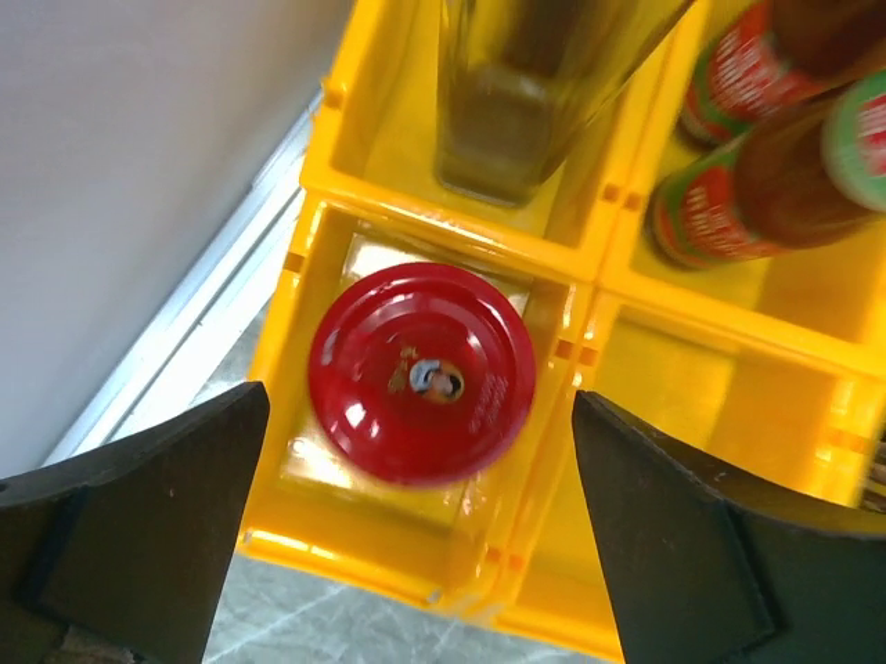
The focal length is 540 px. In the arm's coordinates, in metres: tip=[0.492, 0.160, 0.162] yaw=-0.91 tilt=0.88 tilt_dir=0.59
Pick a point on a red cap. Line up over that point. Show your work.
Red cap: at (422, 363)
Where the gripper would land: (419, 398)
Offset right in the image: about 0.000 m
Offset up in the image: about 0.010 m
Image right, in the arm's axes = (cos(yaw), sin(yaw)) = (cos(-0.91), sin(-0.91)) = (0.614, -0.790)
Image up, in the arm's axes = (-sin(yaw), cos(yaw)) = (0.790, 0.614)
Move = offset right * image right + offset up * image up = 0.000 * (0.614, -0.790) + 0.010 * (0.790, 0.614) = (0.008, 0.006) m
Goal = tip + move = (0.492, 0.160) + (0.008, 0.006) = (0.500, 0.166) m
Length of the move = sqrt(0.008^2 + 0.006^2) = 0.010 m
Already lined up (within 0.02 m)? 0.010 < 0.02, so yes
